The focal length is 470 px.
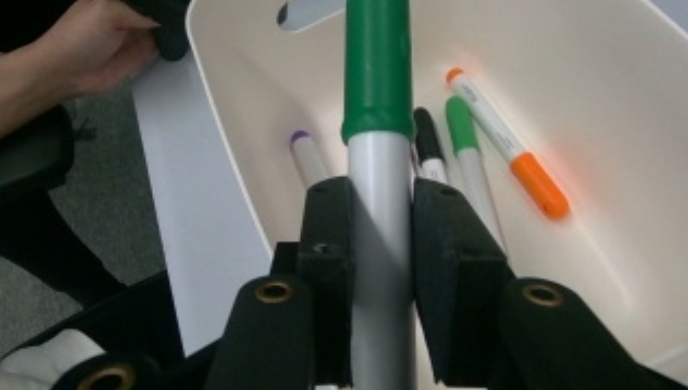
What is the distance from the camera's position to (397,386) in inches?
3.45

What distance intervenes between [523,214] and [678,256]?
0.279 ft

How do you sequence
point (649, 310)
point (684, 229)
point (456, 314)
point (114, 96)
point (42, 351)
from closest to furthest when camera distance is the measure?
point (456, 314), point (684, 229), point (649, 310), point (42, 351), point (114, 96)

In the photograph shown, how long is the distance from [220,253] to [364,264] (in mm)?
260

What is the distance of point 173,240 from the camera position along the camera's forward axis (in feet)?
1.139

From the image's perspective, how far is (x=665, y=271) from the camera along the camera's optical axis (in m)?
0.254

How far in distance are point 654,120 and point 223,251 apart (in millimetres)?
269

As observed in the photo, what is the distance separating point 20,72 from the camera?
1.130ft

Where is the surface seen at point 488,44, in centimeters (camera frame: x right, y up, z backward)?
(9.9, 10.3, -32.4)

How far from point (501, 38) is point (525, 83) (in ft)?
0.111

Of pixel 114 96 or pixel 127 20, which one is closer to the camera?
pixel 127 20

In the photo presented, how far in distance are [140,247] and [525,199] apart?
40.92 inches

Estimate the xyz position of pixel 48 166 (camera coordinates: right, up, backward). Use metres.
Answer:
(-0.233, 0.022, -0.364)

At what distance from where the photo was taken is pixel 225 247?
33.8 cm

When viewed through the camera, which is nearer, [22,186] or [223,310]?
[223,310]

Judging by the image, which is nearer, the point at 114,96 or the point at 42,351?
the point at 42,351

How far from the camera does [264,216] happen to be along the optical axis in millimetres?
192

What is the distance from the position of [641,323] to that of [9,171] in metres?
0.446

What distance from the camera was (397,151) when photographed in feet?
0.340

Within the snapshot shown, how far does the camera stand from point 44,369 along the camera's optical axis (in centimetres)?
40.0

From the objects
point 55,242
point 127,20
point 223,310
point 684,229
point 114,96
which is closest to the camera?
point 684,229

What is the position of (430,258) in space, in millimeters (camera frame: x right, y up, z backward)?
(15, -11, -86)

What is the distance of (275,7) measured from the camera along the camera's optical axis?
0.275m
